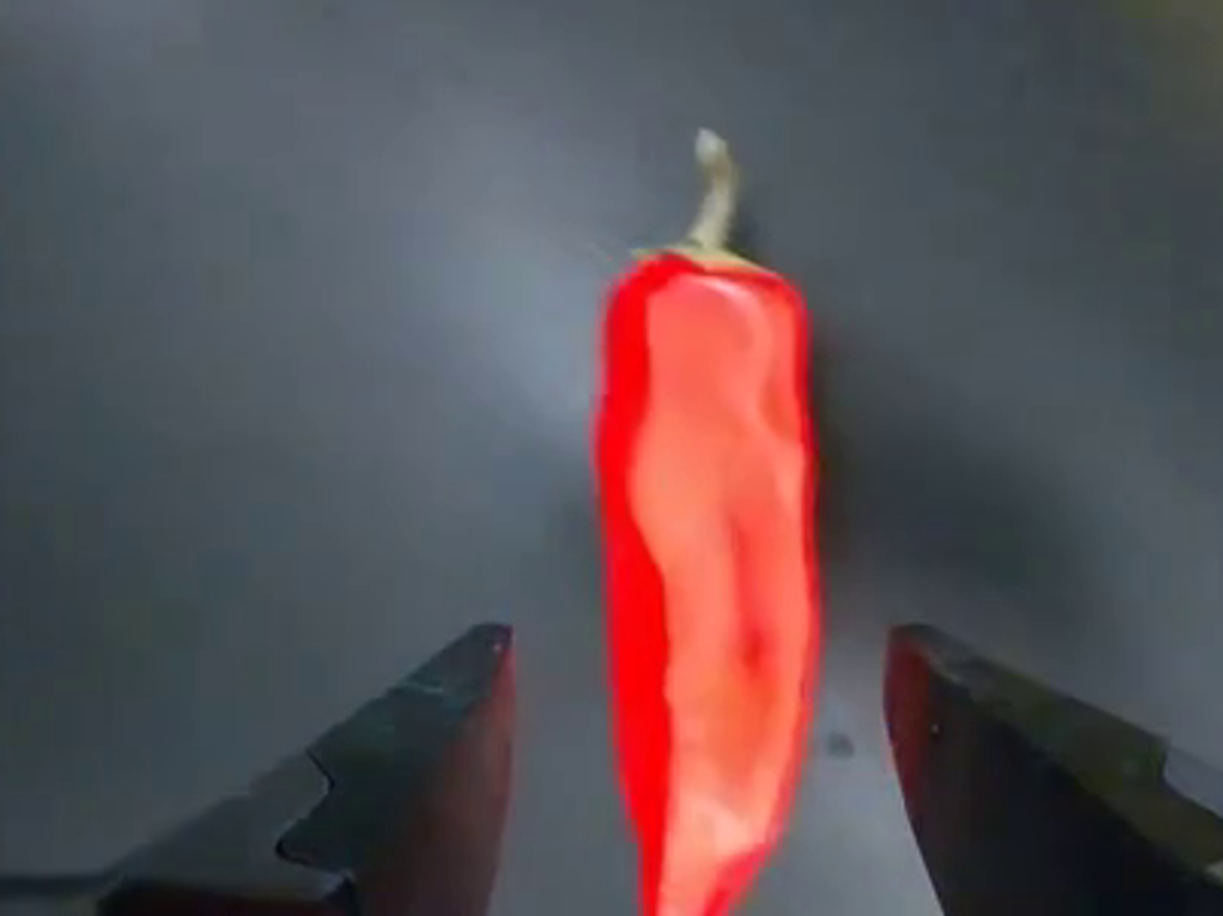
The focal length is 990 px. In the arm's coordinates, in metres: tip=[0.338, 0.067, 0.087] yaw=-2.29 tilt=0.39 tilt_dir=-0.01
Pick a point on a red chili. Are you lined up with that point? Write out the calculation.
Red chili: at (708, 577)
Spot straight below the gripper: (791, 595)
Gap right in the picture ≈ -0.014 m
Gap up in the picture ≈ 0.002 m
Picture right, in the arm's axes = (cos(yaw), sin(yaw)) = (cos(-2.29), sin(-2.29)) = (-0.659, -0.752)
Picture up, in the arm's axes = (-sin(yaw), cos(yaw)) = (0.752, -0.659)
Move = gap right × picture right + gap up × picture up = -0.014 × (-0.659, -0.752) + 0.002 × (0.752, -0.659) = (0.011, 0.009) m
Target = tip + move = (0.338, 0.067) + (0.011, 0.009) = (0.349, 0.076) m
Distance to move = √(0.011² + 0.009²) = 0.014 m
Lined up (within 0.02 m)? 0.014 < 0.02, so yes
